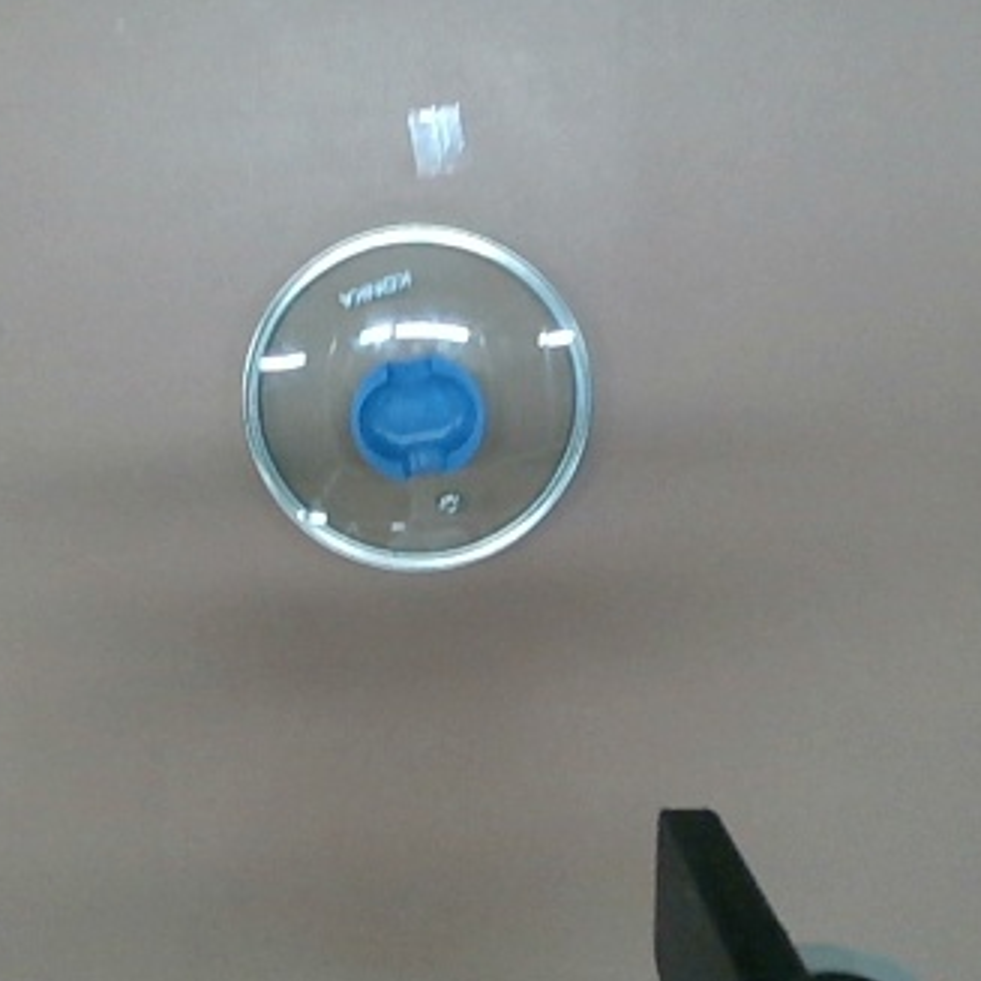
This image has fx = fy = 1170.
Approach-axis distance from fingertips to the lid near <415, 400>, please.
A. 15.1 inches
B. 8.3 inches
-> A
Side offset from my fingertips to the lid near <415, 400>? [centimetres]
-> Right: 2.0 centimetres
